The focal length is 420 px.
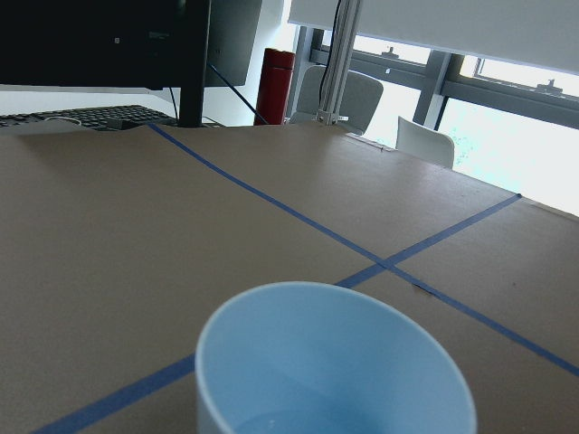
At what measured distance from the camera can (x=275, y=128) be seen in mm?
744

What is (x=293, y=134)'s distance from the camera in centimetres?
73.2

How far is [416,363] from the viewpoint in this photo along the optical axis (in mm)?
184

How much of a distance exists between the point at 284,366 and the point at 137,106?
3.325 ft

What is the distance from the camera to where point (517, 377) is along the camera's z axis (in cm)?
25.7

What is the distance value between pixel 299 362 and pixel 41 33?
0.583m

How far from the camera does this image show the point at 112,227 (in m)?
0.331

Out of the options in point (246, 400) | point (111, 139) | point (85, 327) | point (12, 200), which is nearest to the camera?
point (246, 400)

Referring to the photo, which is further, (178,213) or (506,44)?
(506,44)

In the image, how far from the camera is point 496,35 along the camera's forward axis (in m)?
1.625

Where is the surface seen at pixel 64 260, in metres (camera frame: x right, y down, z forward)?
(-0.151, 0.031, 0.280)

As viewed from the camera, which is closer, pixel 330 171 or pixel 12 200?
pixel 12 200

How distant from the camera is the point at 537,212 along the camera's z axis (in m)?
0.579

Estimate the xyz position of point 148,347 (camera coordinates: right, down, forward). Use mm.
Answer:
(-76, 71, 224)

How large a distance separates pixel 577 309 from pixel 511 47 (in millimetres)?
1575

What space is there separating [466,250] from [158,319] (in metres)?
0.309

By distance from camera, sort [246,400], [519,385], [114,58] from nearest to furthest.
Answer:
[246,400]
[519,385]
[114,58]

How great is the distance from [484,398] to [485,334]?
0.220ft

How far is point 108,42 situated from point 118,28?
0.027 m

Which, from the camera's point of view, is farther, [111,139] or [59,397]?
[111,139]

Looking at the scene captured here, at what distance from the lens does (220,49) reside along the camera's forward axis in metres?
0.832

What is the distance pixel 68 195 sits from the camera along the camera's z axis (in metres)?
0.367

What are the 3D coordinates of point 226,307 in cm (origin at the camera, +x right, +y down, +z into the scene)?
(-2.6, 3.9, 17.5)
